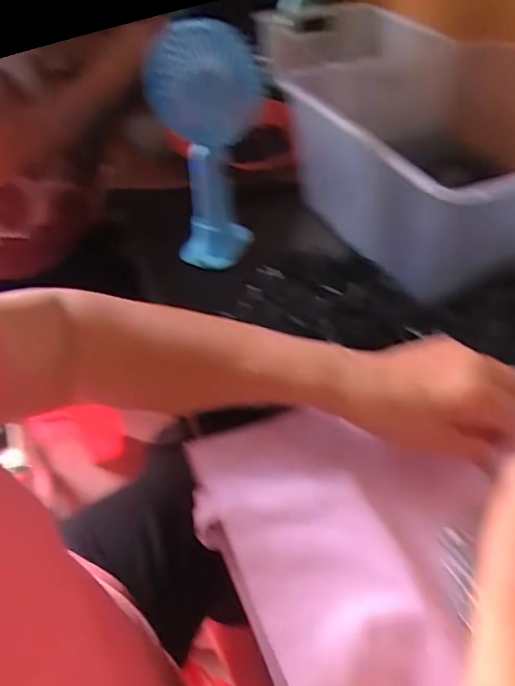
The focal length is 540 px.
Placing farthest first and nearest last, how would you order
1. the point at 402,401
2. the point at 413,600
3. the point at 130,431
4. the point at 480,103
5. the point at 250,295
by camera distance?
the point at 130,431 → the point at 480,103 → the point at 250,295 → the point at 402,401 → the point at 413,600

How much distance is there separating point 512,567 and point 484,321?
0.870 ft

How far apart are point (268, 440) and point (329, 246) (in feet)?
0.828

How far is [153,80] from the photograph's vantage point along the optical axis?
48.3cm

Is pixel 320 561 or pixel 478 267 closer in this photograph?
pixel 320 561

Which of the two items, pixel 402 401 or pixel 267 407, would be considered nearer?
pixel 402 401

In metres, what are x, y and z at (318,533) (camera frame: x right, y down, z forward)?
(0.038, 0.119, 0.340)

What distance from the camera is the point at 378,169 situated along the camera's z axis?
1.446ft

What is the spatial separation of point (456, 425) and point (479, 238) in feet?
0.670

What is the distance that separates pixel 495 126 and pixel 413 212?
388mm

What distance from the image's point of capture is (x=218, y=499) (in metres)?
0.360

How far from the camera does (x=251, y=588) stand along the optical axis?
32.1 cm

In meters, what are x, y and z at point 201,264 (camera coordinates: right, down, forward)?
(-0.058, -0.081, 0.563)

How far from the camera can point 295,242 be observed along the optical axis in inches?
22.93

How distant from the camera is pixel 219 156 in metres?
0.511

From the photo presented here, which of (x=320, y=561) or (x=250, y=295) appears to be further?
(x=250, y=295)

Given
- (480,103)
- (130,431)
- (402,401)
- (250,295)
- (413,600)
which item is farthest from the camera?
(130,431)

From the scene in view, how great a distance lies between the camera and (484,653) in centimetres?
24.0

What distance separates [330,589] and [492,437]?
0.141m

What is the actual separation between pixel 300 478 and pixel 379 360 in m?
0.097

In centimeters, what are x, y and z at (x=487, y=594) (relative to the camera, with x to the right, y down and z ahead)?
(10.5, 11.4, 24.8)

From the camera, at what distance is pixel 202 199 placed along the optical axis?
0.545 metres

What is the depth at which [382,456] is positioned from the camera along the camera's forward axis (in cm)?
39.8
